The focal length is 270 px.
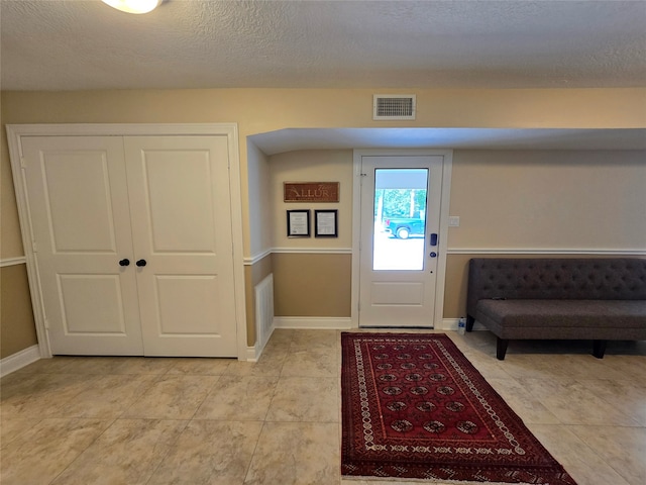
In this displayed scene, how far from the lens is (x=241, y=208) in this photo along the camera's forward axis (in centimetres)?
242

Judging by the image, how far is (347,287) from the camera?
3248 millimetres

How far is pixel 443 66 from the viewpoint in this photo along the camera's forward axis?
73.9 inches

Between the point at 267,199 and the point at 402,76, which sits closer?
the point at 402,76

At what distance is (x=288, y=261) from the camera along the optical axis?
3.23 metres

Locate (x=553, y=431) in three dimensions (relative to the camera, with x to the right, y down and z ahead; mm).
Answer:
(1467, 1204, 1729)

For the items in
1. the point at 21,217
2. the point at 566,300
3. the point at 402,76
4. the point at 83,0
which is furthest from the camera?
the point at 566,300

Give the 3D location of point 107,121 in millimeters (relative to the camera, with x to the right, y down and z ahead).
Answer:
(-1821, -1019, 2297)

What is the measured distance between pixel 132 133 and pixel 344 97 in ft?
5.96

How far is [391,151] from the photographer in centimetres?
300

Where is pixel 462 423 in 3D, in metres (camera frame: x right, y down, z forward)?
(0.93, 1.21, 1.81)

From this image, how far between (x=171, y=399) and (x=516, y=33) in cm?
328

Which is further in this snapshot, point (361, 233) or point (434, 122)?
point (361, 233)

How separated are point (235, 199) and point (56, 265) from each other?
1.78 m

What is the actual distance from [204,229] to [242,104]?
1.13 meters

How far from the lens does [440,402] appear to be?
2.01m

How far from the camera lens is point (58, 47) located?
5.47 feet

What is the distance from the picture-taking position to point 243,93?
7.49ft

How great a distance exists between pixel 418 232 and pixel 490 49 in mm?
1828

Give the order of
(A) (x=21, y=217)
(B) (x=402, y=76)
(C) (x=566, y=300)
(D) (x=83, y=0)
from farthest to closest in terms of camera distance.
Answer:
(C) (x=566, y=300)
(A) (x=21, y=217)
(B) (x=402, y=76)
(D) (x=83, y=0)

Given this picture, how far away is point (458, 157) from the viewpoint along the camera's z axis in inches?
117

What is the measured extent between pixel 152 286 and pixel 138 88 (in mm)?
1705
